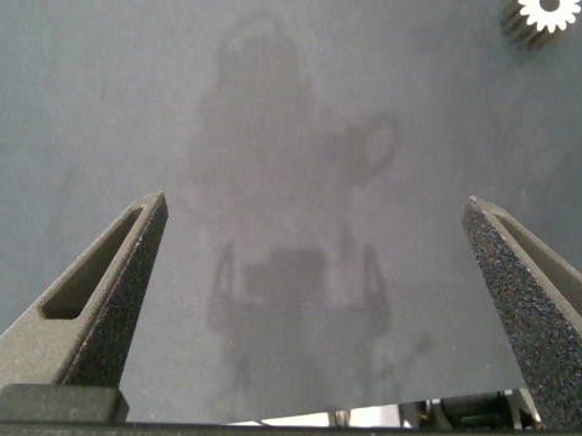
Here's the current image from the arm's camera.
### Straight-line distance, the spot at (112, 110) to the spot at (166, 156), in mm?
54 mm

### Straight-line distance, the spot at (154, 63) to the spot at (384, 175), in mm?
192 mm

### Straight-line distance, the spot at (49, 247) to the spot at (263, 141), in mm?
178 mm

